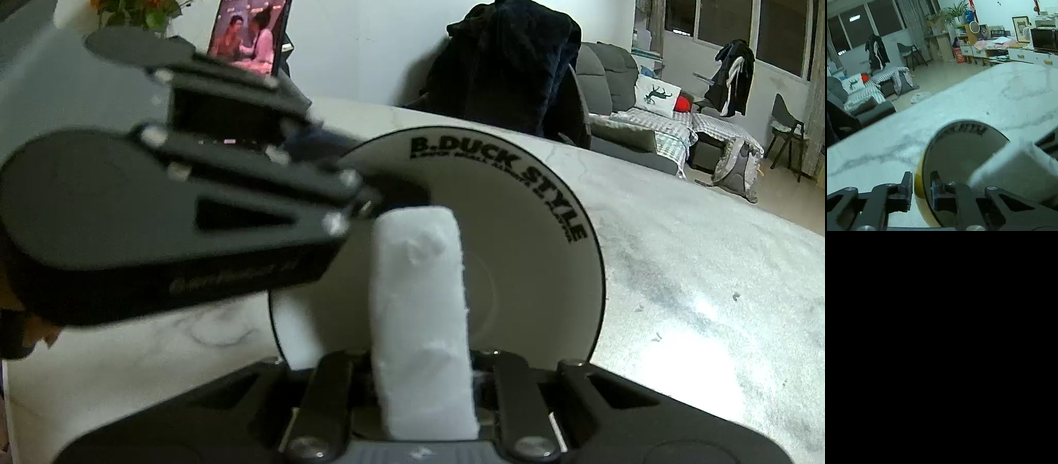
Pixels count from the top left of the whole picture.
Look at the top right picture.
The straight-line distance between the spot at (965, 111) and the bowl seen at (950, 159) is 25.6 cm.
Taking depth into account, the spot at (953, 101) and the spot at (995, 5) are 293.1 cm apart.
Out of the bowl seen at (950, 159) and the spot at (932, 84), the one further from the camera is the spot at (932, 84).
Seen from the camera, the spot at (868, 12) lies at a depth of 409.3 cm.
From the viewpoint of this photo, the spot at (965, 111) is 40.2 cm away.
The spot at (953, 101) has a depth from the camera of 46.2 cm.
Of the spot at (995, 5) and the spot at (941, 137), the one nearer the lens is the spot at (941, 137).
